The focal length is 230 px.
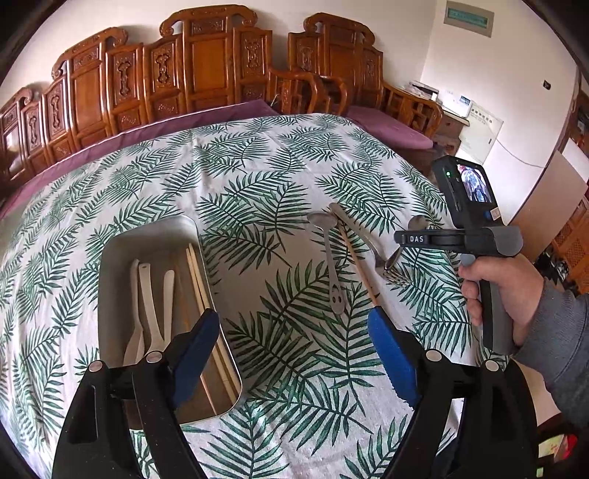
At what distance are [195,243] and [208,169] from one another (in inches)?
7.84

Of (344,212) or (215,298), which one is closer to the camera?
(215,298)

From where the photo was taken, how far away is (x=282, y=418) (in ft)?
0.540

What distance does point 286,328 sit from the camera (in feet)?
0.732

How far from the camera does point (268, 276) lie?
261 mm

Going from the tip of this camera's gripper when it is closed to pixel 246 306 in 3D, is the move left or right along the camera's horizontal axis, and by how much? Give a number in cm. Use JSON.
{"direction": "left", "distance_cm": 5.1}

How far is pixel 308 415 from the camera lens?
0.168 m

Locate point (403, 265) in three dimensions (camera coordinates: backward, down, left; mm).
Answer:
(-292, 20, -154)

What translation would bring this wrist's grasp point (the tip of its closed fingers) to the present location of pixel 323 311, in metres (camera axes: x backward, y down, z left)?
(-0.109, 0.031, -0.033)

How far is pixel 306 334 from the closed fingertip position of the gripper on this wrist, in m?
0.105

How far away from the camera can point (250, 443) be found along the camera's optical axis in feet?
0.477

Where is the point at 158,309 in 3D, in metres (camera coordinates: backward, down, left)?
(-0.211, 0.065, 0.150)

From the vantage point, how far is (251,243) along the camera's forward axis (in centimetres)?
28.9

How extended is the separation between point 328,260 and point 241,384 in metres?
0.175

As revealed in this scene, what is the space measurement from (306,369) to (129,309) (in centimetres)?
20.5

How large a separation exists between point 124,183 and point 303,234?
0.382 metres

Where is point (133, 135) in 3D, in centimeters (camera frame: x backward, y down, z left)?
(-76.2, -54.4, 75.3)

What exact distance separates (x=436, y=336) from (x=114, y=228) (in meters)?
0.486

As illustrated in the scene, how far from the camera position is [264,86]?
1.008m

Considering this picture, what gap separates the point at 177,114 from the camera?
0.925 meters

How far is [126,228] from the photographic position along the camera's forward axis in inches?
10.93

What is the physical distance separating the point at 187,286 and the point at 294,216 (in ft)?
0.586

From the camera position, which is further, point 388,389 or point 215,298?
point 215,298

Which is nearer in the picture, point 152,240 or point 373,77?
point 152,240

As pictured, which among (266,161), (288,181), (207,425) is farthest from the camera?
(266,161)

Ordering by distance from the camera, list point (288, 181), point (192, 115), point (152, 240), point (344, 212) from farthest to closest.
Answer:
point (192, 115) → point (288, 181) → point (344, 212) → point (152, 240)

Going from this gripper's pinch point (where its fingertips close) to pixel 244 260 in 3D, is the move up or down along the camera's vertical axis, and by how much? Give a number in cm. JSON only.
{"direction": "up", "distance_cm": 2.3}
